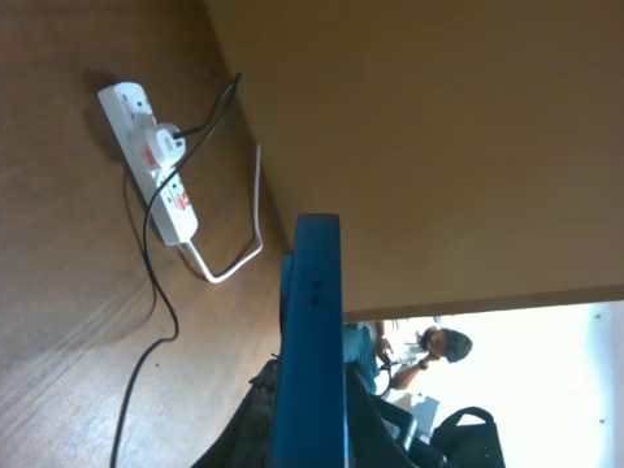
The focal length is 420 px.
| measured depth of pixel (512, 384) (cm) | 315 |
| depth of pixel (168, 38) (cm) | 67 |
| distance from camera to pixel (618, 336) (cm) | 288 |
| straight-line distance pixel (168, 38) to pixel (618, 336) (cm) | 339 |
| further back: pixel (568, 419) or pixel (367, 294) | pixel (568, 419) |
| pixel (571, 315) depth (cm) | 291 |
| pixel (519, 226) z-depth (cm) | 87 |
